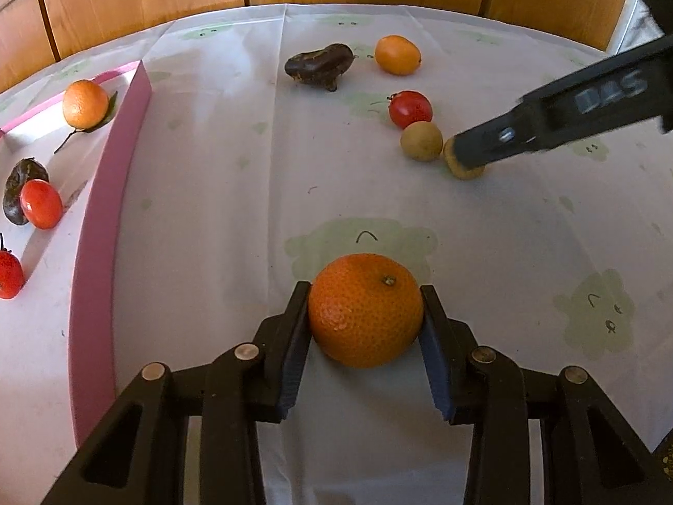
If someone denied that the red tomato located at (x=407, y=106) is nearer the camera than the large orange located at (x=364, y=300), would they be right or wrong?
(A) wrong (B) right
B
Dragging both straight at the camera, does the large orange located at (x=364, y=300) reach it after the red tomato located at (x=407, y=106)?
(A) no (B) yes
A
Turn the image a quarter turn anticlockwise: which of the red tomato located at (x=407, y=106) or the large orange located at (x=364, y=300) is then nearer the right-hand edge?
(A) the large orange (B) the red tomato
A
